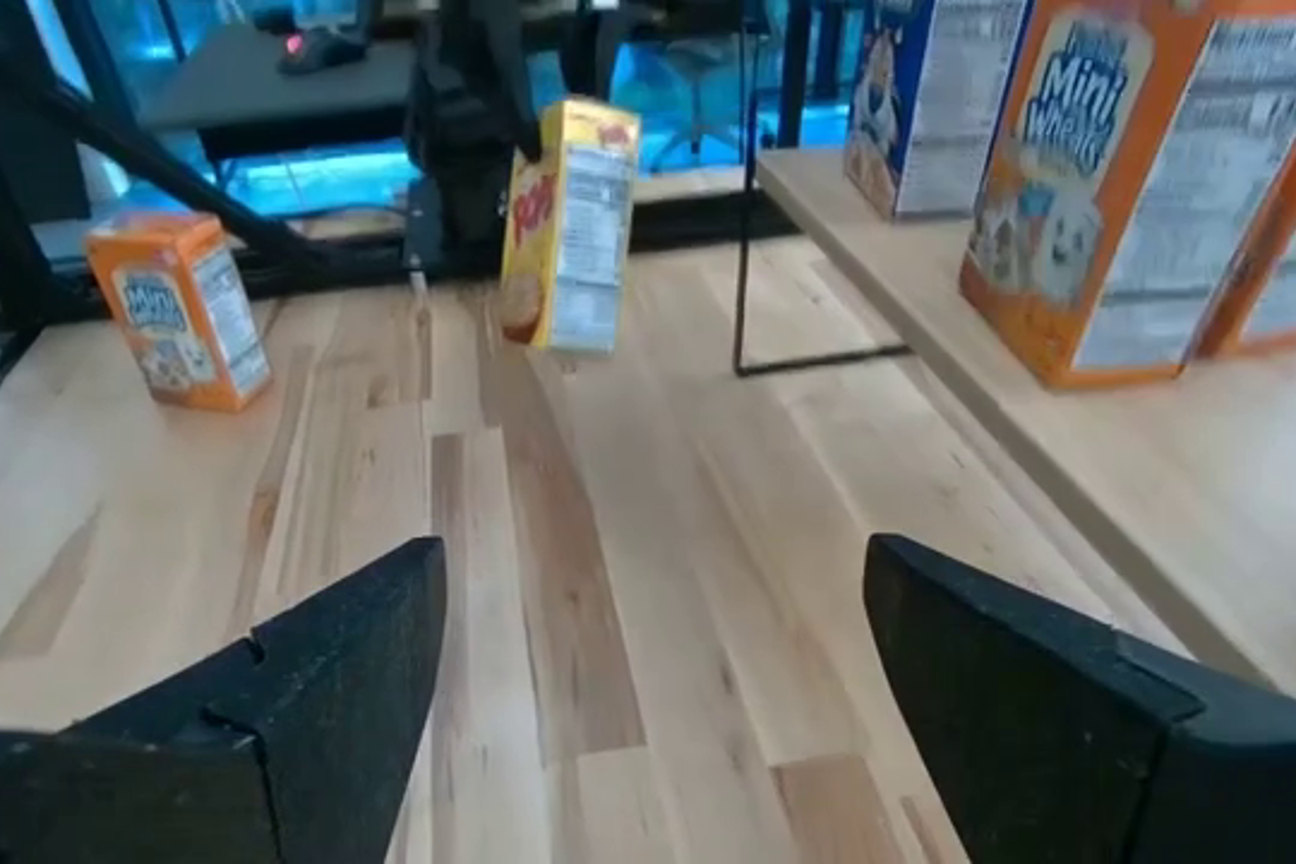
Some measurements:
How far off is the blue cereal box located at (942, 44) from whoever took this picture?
about 30.4 cm
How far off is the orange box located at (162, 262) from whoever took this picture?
about 45.9 cm
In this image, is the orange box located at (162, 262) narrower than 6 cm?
no
